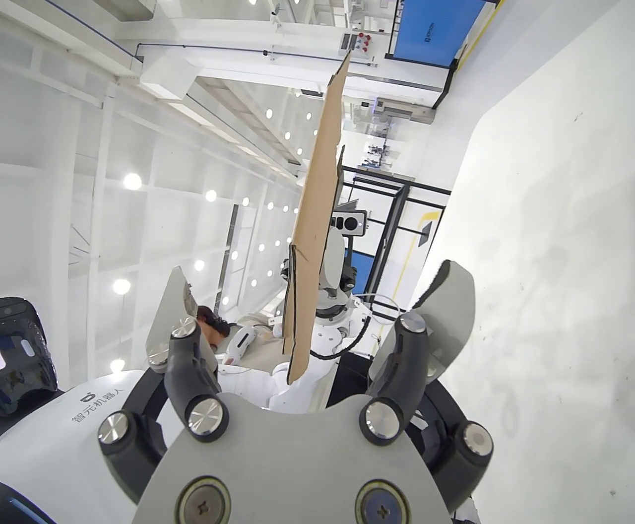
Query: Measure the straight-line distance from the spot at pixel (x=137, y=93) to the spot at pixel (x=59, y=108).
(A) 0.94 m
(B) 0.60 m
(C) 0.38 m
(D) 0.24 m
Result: A
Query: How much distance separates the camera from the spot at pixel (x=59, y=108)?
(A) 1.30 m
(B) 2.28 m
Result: B
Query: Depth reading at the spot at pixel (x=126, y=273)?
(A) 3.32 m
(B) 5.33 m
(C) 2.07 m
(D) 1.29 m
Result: A
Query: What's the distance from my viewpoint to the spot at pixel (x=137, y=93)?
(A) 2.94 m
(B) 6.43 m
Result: A
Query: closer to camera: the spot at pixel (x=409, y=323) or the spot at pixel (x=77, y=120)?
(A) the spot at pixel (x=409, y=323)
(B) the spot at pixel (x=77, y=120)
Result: A
